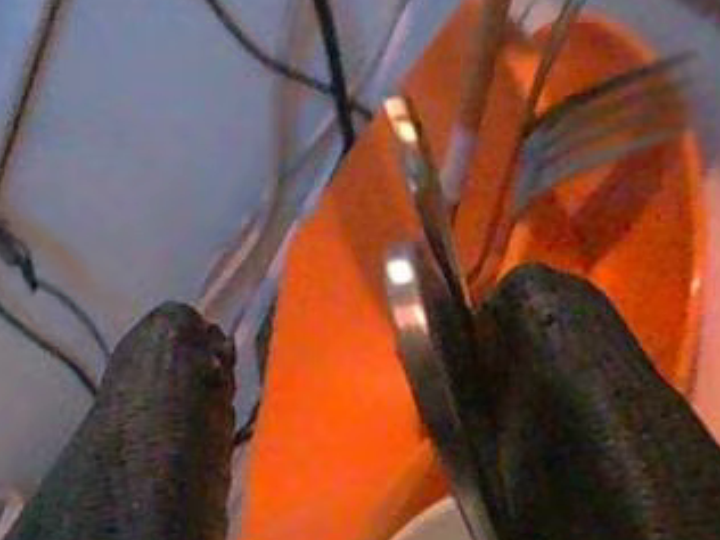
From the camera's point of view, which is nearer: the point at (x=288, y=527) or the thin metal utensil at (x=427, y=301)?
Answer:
The thin metal utensil at (x=427, y=301).
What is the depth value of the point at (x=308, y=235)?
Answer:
Approximately 38.3 cm.
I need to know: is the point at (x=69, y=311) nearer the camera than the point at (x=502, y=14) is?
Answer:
No
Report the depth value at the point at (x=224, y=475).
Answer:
About 7.9 cm.
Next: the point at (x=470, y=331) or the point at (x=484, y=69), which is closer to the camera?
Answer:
The point at (x=470, y=331), by the look of it.
